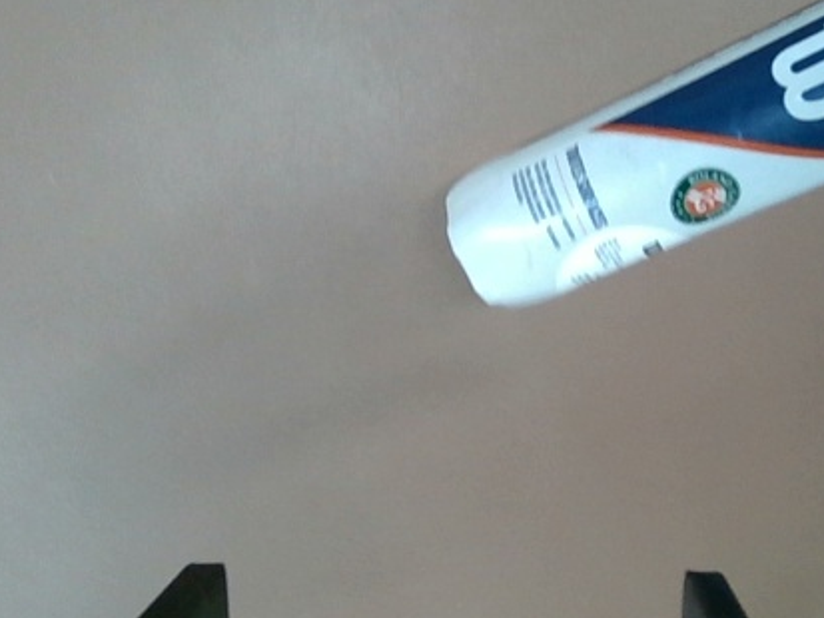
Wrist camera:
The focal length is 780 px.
side-to-side offset of the can @ (x=821, y=96) from fingertips
(in cm) A rough figure will do. Use signs: + is right.
+14
How far is it, along the gripper's heading, from the fingertips to the can @ (x=821, y=96) in cm? A rough figure will do.
16
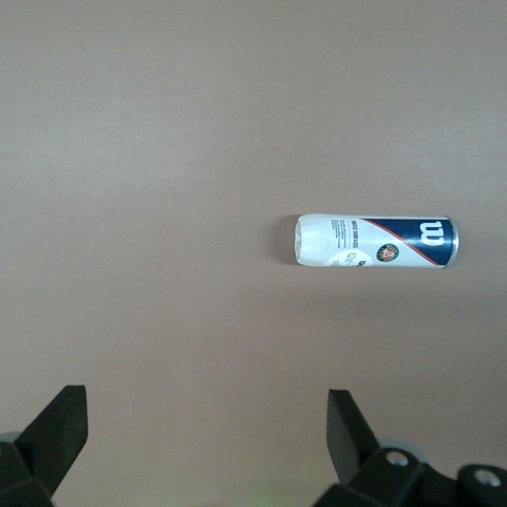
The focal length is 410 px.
side-to-side offset of the can @ (x=330, y=240) from fingertips
(in cm) A rough figure will do. Count right as positive.
+14
How far is it, along the gripper's heading, from the fingertips to the can @ (x=330, y=240) in cm? A rough figure will do.
39
